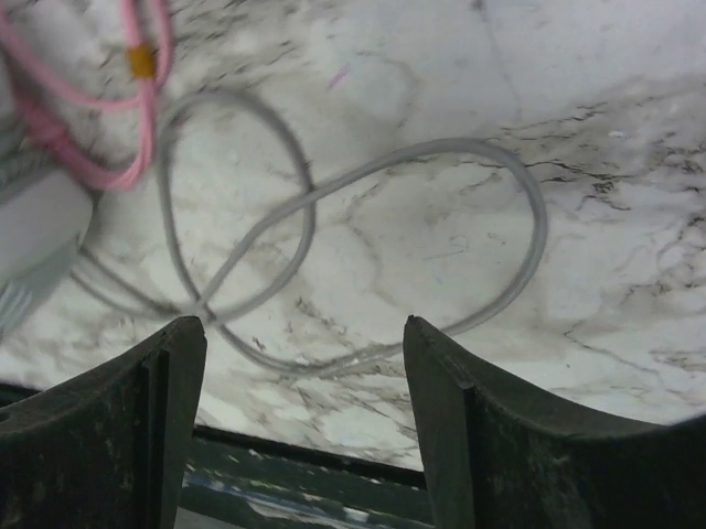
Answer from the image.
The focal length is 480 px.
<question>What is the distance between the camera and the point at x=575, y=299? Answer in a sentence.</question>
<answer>The picture puts the point at x=575, y=299 at a depth of 19.0 cm.</answer>
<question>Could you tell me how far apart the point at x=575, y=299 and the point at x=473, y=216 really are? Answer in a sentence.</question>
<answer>The straight-line distance between the point at x=575, y=299 and the point at x=473, y=216 is 5.2 cm.</answer>
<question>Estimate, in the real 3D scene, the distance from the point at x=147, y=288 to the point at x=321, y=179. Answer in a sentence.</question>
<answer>The actual distance between the point at x=147, y=288 and the point at x=321, y=179 is close to 14.1 cm.</answer>
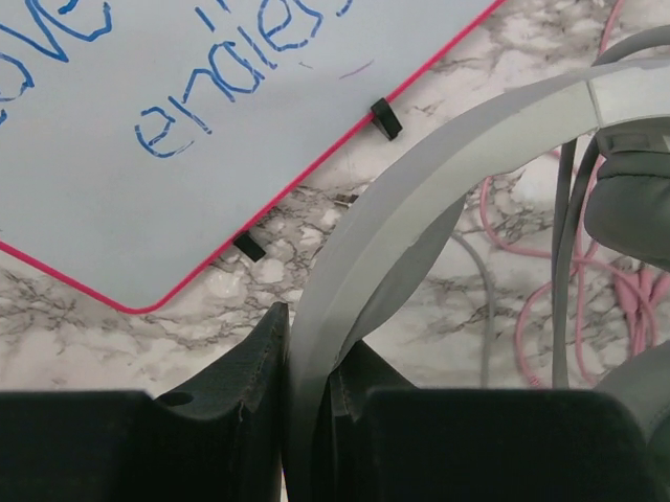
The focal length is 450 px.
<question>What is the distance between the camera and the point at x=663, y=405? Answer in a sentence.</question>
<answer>The picture puts the point at x=663, y=405 at a depth of 15.2 cm.</answer>
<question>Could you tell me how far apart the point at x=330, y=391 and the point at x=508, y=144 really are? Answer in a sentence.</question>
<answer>The straight-line distance between the point at x=330, y=391 and the point at x=508, y=144 is 5.4 cm.</answer>
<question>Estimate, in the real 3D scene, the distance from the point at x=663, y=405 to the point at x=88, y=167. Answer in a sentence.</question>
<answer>The actual distance between the point at x=663, y=405 and the point at x=88, y=167 is close to 32.6 cm.</answer>
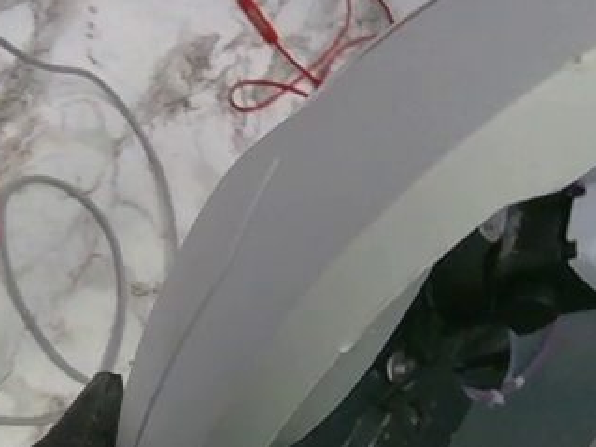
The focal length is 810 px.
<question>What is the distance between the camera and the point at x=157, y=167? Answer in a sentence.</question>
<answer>The picture puts the point at x=157, y=167 at a depth of 53.2 cm.</answer>
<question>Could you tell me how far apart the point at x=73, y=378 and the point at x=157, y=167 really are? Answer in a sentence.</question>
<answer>The straight-line distance between the point at x=73, y=378 and the point at x=157, y=167 is 15.2 cm.</answer>
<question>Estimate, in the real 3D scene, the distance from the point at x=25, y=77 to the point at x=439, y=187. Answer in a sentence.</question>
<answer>The actual distance between the point at x=25, y=77 and the point at x=439, y=187 is close to 45.5 cm.</answer>
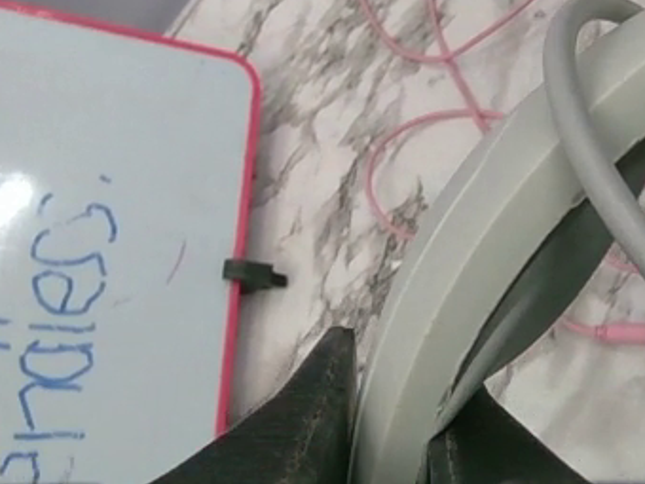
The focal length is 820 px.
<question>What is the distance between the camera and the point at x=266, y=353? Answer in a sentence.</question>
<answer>The picture puts the point at x=266, y=353 at a depth of 55.0 cm.</answer>
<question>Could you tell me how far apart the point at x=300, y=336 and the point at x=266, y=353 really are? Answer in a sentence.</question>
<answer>The straight-line distance between the point at x=300, y=336 and the point at x=266, y=353 is 2.8 cm.</answer>
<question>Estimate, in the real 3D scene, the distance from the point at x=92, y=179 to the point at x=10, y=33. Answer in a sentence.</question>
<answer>The actual distance between the point at x=92, y=179 and the point at x=10, y=33 is close to 10.7 cm.</answer>
